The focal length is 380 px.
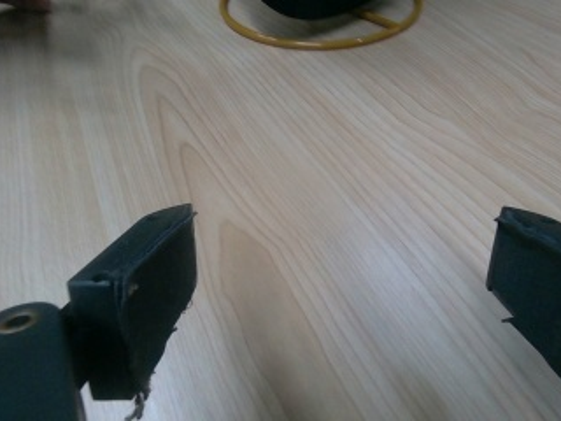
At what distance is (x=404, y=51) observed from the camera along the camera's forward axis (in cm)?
25.0

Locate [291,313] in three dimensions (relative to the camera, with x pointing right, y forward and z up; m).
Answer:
(0.004, 0.138, -0.037)

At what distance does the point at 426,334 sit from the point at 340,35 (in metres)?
0.217

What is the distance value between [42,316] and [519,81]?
26.0 cm

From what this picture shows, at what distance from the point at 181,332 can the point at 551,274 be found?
11.3 cm

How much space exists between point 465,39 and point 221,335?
25.3cm

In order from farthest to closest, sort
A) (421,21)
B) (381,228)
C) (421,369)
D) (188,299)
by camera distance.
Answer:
1. (421,21)
2. (381,228)
3. (421,369)
4. (188,299)

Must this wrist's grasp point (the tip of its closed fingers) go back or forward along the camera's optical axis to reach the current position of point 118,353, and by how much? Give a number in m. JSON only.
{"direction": "back", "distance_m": 0.044}

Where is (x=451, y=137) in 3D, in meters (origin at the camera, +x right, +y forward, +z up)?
(0.089, 0.193, 0.038)

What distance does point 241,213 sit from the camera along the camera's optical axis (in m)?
0.169

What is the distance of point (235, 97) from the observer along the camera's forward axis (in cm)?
22.6

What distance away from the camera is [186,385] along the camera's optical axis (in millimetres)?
125

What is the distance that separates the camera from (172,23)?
0.293m

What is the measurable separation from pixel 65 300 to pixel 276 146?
11.4cm

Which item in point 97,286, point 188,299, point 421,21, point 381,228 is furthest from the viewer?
point 421,21

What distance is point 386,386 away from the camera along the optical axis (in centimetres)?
12.0

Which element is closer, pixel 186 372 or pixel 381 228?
pixel 186 372

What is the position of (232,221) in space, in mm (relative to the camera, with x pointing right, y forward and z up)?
(-21, 167, -5)

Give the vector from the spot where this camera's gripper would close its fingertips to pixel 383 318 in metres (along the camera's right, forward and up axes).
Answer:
(0.021, 0.022, -0.032)

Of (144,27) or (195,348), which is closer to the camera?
(195,348)

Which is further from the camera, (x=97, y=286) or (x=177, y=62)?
(x=177, y=62)

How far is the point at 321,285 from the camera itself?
144mm

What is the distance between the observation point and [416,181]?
17.5cm

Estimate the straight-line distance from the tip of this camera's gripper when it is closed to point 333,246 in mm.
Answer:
44

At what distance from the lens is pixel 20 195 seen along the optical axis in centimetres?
18.5

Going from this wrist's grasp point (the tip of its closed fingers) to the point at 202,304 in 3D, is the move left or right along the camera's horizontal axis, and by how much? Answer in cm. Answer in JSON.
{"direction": "left", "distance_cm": 4.5}
